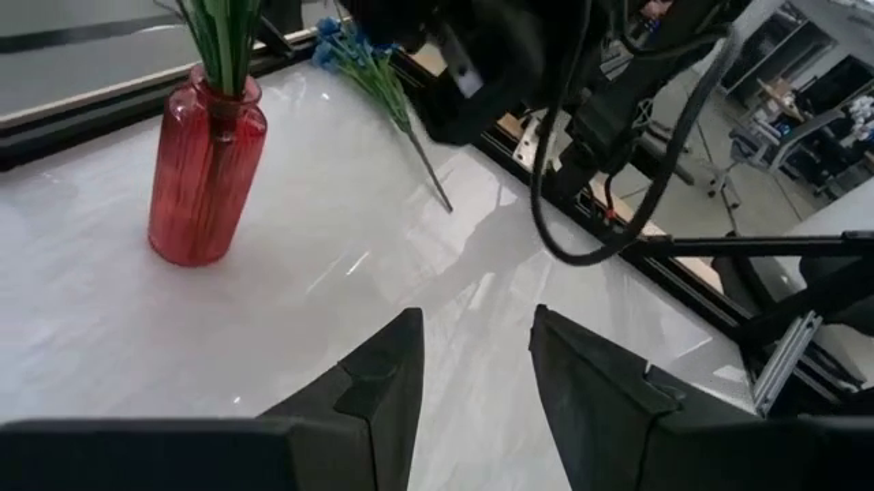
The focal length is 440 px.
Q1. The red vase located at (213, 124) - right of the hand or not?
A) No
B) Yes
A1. A

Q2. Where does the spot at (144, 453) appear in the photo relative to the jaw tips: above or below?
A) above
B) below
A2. B

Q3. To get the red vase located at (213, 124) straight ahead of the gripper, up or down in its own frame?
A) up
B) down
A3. A

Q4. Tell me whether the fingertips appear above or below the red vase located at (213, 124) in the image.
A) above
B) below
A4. B

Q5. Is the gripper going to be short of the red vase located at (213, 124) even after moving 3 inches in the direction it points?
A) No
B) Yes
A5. B

